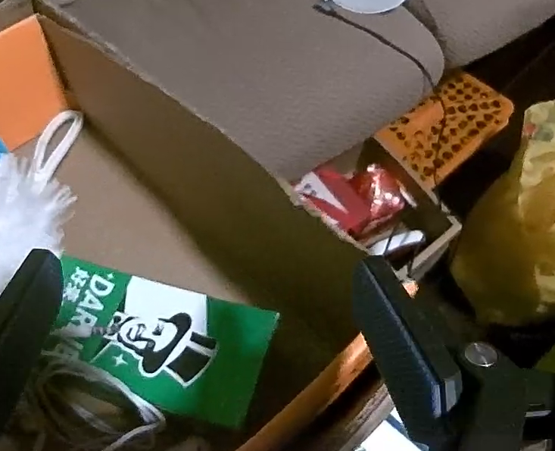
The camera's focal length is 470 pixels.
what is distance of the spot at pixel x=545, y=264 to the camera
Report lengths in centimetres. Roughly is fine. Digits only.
58
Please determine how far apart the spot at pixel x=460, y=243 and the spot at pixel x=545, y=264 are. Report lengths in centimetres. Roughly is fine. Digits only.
20
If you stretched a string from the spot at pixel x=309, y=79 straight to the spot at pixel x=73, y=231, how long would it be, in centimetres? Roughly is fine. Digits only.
39
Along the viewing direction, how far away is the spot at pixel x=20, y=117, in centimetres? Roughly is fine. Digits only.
30
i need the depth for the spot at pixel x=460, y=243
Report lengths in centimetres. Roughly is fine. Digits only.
77
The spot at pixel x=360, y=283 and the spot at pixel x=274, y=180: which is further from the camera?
spot at pixel x=274, y=180
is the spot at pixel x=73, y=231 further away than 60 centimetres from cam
no
